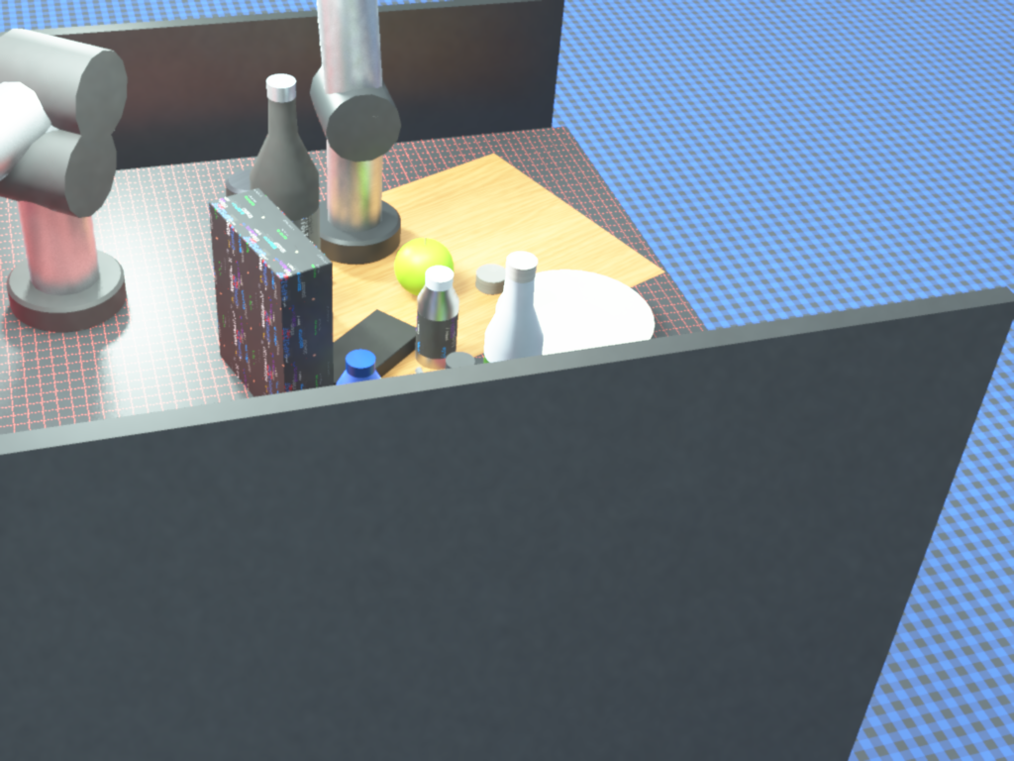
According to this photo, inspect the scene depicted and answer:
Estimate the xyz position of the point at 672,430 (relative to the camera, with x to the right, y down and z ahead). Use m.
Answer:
(0.131, 0.040, 1.108)

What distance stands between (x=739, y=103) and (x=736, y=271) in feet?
2.43

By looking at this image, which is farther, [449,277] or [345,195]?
[345,195]

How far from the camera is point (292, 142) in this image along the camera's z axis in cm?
150.7

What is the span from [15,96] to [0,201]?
1.221 ft

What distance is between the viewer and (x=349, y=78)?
1607 mm

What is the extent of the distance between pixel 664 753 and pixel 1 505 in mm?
742

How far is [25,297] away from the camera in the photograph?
1.59 meters

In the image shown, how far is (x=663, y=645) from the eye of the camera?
129.0cm

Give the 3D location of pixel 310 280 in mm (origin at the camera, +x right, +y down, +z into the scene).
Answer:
(-195, -99, 1386)

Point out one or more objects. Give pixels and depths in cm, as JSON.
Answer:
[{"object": "cylinder", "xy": [490, 278], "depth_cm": 170.9}, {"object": "box", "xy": [270, 297], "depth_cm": 139.9}]

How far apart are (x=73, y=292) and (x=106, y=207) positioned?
241 mm

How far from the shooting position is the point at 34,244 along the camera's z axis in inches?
61.40

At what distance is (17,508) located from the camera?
95.1 centimetres

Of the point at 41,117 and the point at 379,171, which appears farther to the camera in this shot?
the point at 379,171

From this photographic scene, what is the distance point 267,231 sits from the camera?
142.4cm

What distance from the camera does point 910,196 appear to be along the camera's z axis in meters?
3.17

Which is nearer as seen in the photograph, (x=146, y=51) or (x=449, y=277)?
(x=449, y=277)
